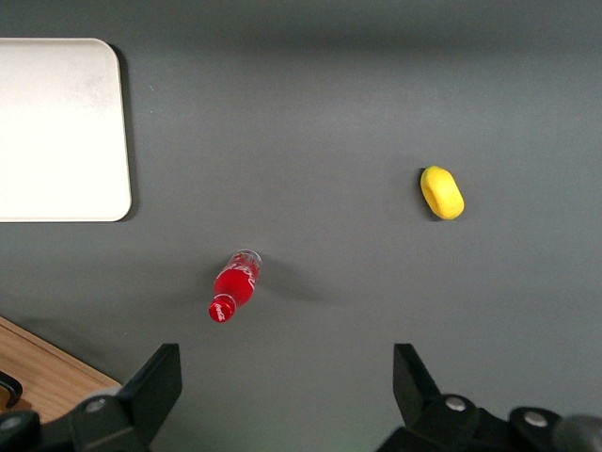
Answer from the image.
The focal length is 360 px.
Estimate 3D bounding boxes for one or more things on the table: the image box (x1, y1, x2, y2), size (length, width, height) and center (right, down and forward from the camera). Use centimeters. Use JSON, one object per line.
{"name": "red soda bottle", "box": [209, 250, 261, 323], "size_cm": [4.6, 4.5, 17.9], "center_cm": [-8.6, 7.1, 51.0]}
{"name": "yellow plastic object", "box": [420, 166, 465, 219], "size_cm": [8.3, 4.6, 4.7], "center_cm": [21.1, -5.2, 55.5]}

